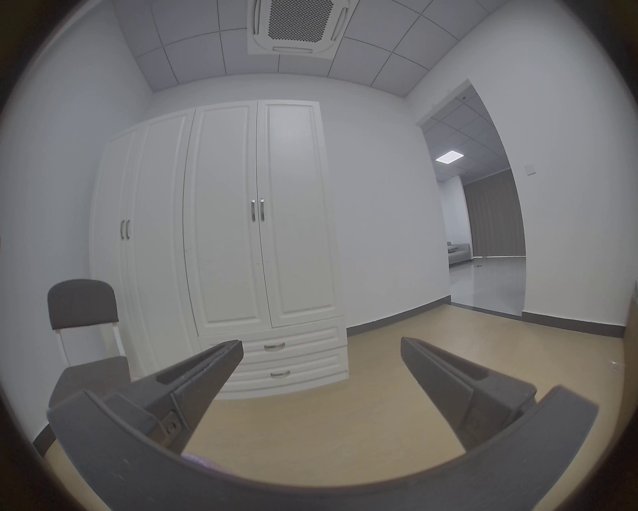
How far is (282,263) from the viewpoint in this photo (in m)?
0.85

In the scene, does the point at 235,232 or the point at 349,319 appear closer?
the point at 235,232

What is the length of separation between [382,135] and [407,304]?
1.91 meters

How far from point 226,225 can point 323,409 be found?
3.490 feet

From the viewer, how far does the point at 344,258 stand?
4.935ft

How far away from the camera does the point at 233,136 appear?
2.590 ft

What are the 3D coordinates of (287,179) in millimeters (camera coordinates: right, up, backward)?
(-166, 409, -864)

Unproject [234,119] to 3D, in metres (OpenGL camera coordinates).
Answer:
(-0.499, 0.802, -0.786)

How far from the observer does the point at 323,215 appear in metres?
0.91

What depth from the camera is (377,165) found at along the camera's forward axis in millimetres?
1621

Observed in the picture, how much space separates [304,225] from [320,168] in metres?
0.34

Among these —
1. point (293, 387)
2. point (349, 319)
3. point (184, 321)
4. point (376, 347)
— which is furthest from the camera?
point (349, 319)

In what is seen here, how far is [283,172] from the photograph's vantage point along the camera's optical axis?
859 mm

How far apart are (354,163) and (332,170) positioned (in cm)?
26.8

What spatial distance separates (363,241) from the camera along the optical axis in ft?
5.13

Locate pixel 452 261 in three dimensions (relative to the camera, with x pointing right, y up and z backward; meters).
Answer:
(3.700, -0.160, -4.065)

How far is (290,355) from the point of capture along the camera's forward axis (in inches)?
33.25

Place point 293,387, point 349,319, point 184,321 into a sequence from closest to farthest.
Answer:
point 184,321 → point 293,387 → point 349,319

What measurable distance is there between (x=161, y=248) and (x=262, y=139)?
0.80 meters

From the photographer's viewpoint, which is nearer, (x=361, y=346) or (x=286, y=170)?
(x=286, y=170)

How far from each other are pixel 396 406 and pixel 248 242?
3.666ft

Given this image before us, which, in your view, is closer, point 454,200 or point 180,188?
point 180,188

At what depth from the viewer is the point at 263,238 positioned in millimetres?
833
